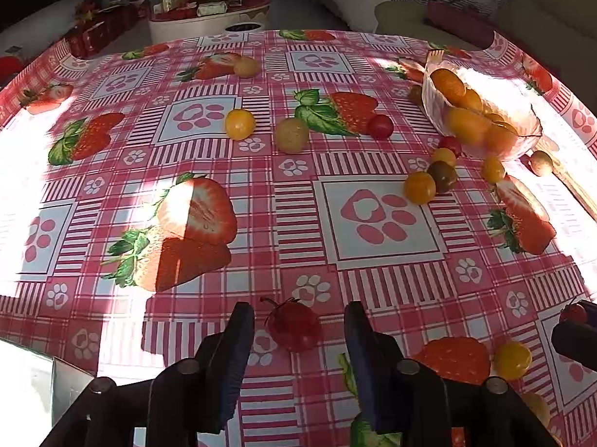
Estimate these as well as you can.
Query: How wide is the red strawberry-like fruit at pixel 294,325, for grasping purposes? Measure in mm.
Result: 26
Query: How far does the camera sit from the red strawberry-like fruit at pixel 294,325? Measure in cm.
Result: 12.9
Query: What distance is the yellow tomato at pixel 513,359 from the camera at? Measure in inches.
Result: 4.5
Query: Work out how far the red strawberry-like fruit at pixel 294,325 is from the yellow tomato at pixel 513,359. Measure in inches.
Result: 4.5
